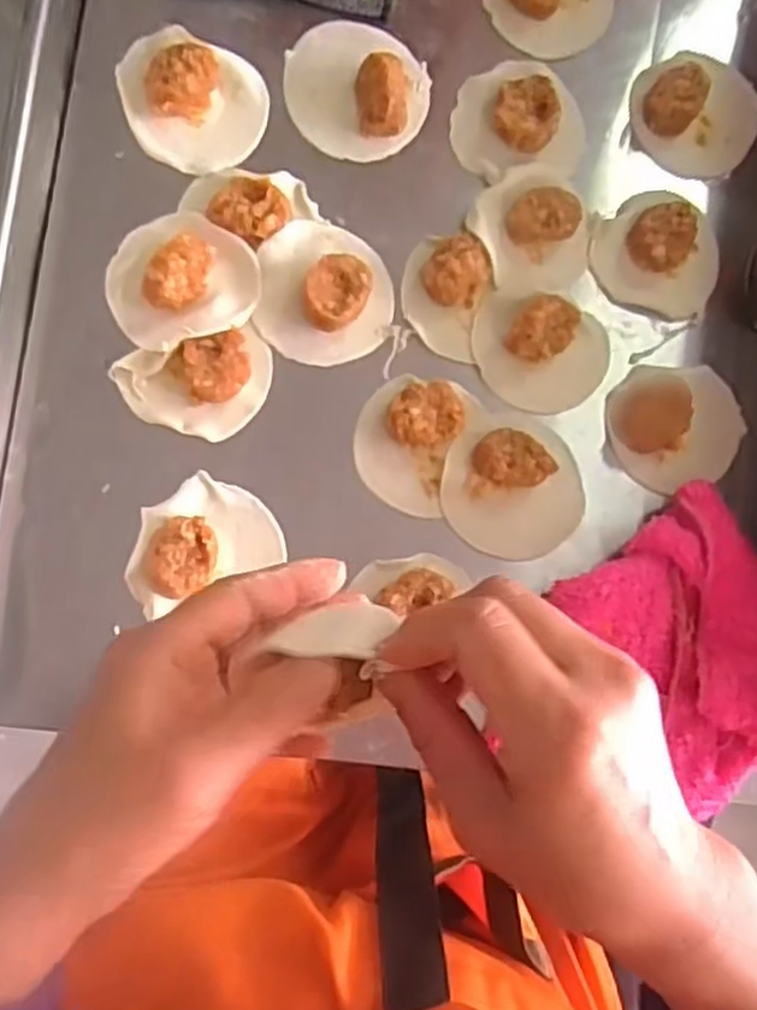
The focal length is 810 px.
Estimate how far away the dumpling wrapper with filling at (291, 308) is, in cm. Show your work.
Edges: (323, 222), (323, 368)
Real size ≈ 8.2 cm
Size in pixels = 368 - 222 = 146 px
Depth = focal length · real size / size in pixels = 810 · 8.2 / 146 = 45.5 cm
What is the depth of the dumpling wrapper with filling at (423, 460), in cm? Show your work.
Edges: (443, 380), (390, 507)
Real size ≈ 7.8 cm
Size in pixels = √((443 - 390)² + (507 - 380)²) = 138 px
Depth = focal length · real size / size in pixels = 810 · 7.8 / 138 = 45.8 cm
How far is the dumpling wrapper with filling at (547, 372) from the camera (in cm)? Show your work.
Edges: (472, 355), (610, 355)
Real size ≈ 8.0 cm
Size in pixels = 610 - 472 = 138 px
Depth = focal length · real size / size in pixels = 810 · 8.0 / 138 = 47.0 cm
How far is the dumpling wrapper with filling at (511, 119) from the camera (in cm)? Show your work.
Edges: (449, 122), (583, 122)
Real size ≈ 8.0 cm
Size in pixels = 583 - 449 = 134 px
Depth = focal length · real size / size in pixels = 810 · 8.0 / 134 = 48.4 cm
